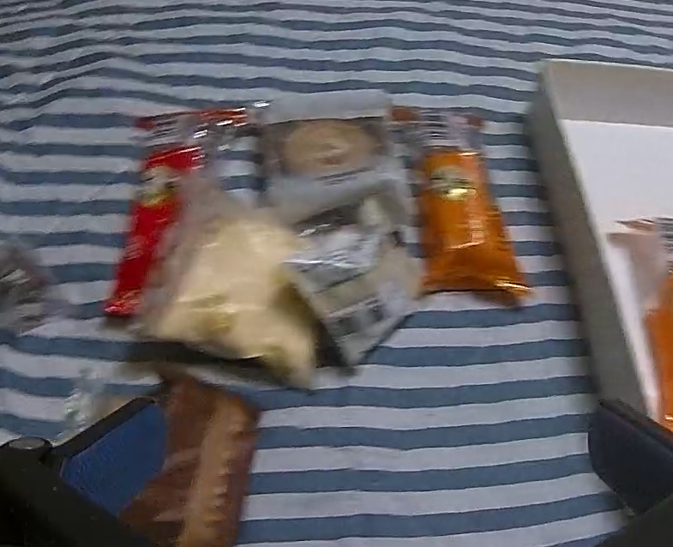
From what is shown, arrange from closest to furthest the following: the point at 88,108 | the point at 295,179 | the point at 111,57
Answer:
the point at 295,179, the point at 88,108, the point at 111,57

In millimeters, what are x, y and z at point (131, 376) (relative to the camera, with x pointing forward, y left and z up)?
(286, 96, -48)

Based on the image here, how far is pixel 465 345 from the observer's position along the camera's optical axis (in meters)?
0.319

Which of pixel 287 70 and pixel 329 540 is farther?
pixel 287 70

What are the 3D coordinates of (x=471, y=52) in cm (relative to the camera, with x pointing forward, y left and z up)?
(44.0, -9.7, 16.1)

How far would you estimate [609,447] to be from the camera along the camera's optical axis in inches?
4.71

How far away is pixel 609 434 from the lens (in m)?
0.121

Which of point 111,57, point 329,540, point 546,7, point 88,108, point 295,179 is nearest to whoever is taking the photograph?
point 329,540

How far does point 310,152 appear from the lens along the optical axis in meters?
0.344

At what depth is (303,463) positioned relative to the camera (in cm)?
27.5

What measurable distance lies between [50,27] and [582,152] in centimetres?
39.7

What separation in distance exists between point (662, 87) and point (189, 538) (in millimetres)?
405

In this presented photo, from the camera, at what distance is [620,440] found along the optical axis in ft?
0.381

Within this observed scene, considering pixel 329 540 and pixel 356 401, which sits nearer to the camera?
pixel 329 540

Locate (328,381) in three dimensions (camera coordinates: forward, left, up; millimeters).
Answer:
(298, 4, -51)

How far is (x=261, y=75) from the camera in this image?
408 mm

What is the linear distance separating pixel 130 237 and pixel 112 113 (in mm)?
109

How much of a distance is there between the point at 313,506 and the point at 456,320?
12.2 cm

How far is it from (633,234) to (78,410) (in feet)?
1.039

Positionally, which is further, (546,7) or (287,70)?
(546,7)

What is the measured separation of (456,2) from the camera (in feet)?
1.560

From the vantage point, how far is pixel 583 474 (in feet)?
0.934

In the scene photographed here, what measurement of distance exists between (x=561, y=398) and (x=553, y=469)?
0.039 meters
